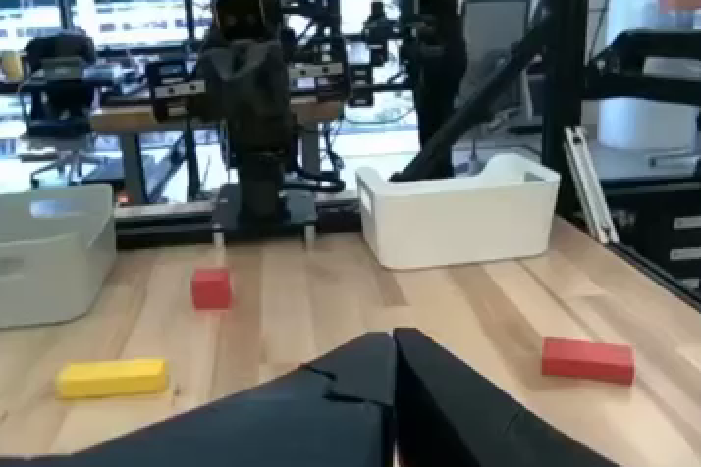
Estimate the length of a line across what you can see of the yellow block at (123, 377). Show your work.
Physical size ≈ 7.9 cm
Opposite edges: (55, 382), (167, 374)
Apparent size = √((167 - 55)² + (382 - 374)²) = 112 px
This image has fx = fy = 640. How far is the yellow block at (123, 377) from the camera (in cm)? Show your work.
Depth = focal length · physical size / apparent size = 640 · 7.9 / 112 = 45.1 cm
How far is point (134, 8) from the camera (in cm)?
378.3
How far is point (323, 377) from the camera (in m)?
0.085
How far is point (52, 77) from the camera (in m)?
3.383
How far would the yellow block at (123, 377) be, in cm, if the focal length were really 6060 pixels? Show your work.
Depth = focal length · physical size / apparent size = 6060 · 7.9 / 112 = 427.4 cm
